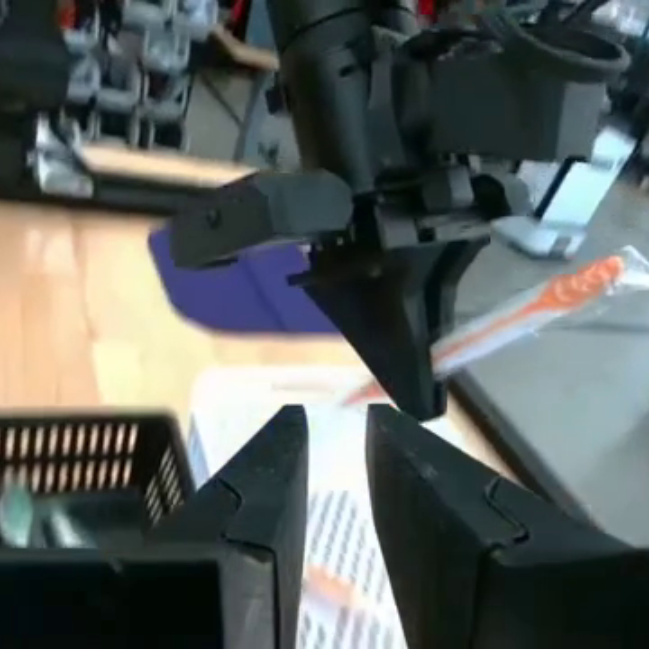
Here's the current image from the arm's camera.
In the pointing direction, the distance still to close between the jaws and the orange wrapped toothbrush at column 541, row 303 is 9cm.
